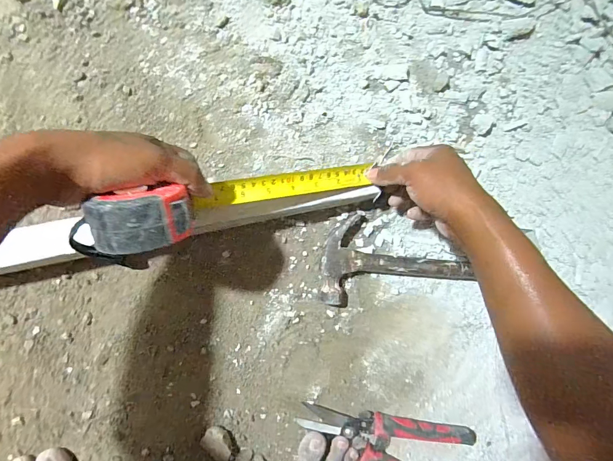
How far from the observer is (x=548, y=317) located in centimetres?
25.4

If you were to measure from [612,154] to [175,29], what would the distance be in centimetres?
57.6

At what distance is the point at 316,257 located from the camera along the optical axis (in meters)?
0.416

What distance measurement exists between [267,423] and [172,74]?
0.417 metres

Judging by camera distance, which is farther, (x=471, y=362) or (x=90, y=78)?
(x=471, y=362)

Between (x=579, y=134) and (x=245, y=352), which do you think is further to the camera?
(x=579, y=134)

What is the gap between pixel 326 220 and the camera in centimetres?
41.5

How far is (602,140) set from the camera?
468 millimetres

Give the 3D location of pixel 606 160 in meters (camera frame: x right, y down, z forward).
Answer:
(0.405, -0.094, 0.468)

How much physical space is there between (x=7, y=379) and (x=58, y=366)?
0.054m

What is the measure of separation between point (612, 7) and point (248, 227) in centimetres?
55.9

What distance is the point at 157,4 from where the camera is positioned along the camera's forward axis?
37.9 centimetres

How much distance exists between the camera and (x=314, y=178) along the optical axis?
1.160 ft

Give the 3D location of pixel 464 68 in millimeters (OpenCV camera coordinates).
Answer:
(198, -203, 434)

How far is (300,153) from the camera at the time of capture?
408mm

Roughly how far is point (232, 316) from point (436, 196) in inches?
10.19

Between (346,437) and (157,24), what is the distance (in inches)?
20.55

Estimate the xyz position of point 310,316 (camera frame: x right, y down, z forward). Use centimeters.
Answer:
(0.5, 10.3, 41.7)

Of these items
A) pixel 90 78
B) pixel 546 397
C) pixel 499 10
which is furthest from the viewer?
pixel 499 10

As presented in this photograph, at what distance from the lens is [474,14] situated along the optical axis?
436mm

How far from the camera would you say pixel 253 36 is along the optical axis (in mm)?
397

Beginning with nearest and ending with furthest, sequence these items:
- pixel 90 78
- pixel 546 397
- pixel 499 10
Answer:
1. pixel 546 397
2. pixel 90 78
3. pixel 499 10

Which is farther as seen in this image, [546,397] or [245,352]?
[245,352]
